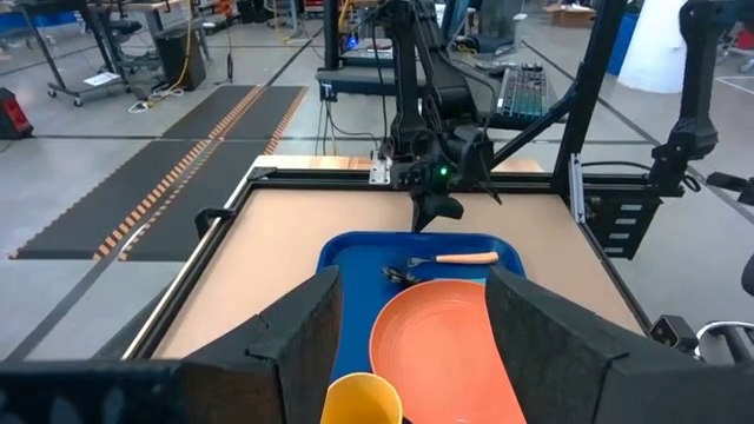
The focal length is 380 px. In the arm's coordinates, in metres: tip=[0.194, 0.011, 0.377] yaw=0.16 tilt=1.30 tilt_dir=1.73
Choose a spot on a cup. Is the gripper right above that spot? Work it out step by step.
Cup: at (362, 401)
Spot straight below the gripper: below the image
Error right in the image: about -0.034 m
Error up in the image: about 0.154 m
Image right, in the arm's axes = (cos(yaw), sin(yaw)) = (cos(0.16), sin(0.16)) = (0.987, 0.159)
Image up, in the arm's axes = (-sin(yaw), cos(yaw)) = (-0.159, 0.987)
Move = error right * image right + error up * image up = -0.034 * (0.987, 0.159) + 0.154 * (-0.159, 0.987) = (-0.058, 0.147) m
Goal = tip + move = (0.194, 0.011) + (-0.058, 0.147) = (0.136, 0.158) m
Distance to move = sqrt((-0.058)^2 + 0.147^2) = 0.158 m
Lined up (within 0.02 m)? 0.158 >= 0.02, so no
